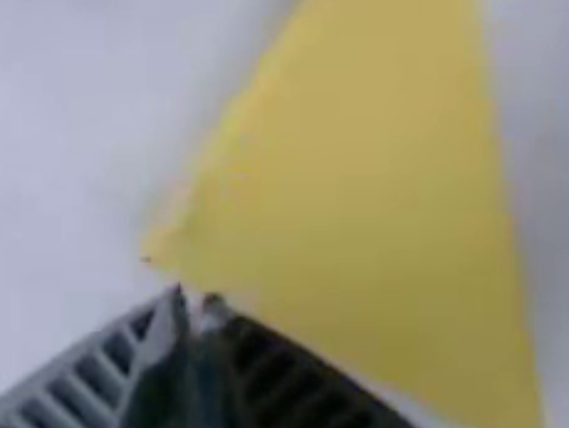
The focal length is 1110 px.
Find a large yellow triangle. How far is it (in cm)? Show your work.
Position in the image: (345, 214)
Edge pixels: (191, 179), (497, 135)
Size in the image = sqrt((497 - 191)^2 + (179 - 135)^2) = 309 px
Real size ≈ 4.3 cm
Depth = focal length * real size / size in the image = 1110 * 4.3 / 309 = 15.4 cm
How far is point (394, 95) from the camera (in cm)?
15.2
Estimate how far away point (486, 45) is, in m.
0.15
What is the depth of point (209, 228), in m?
0.16
